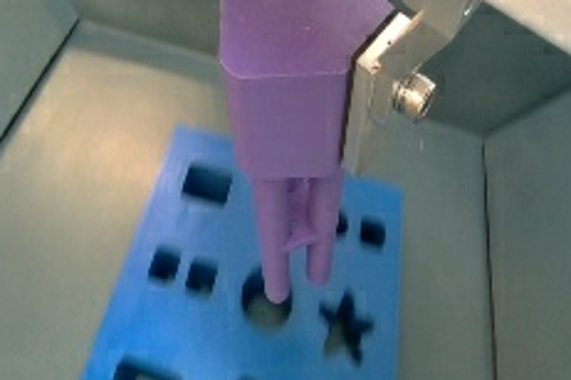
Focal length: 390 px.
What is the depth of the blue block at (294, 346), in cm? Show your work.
True size ≈ 22.5 cm
Endpoints: (114, 292), (394, 376)
Size in the image = √((394 - 114)² + (376 - 292)²) = 292 px
Depth = focal length × true size / size in the image = 390 × 22.5 / 292 = 30.1 cm
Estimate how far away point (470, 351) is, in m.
0.35
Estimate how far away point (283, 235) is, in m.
0.18
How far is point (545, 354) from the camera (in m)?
0.32
